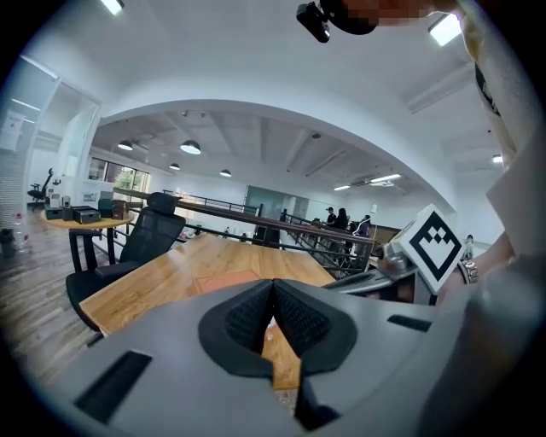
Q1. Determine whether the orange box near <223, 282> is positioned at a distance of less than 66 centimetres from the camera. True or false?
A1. True

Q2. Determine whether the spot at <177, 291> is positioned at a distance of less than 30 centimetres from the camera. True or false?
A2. False

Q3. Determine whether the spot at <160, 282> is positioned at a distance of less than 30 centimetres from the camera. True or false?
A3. False

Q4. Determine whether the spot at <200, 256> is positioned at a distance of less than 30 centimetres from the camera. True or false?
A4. False

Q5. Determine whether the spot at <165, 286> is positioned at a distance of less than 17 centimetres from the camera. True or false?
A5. False

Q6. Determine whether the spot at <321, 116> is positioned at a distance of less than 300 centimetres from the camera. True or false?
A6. True

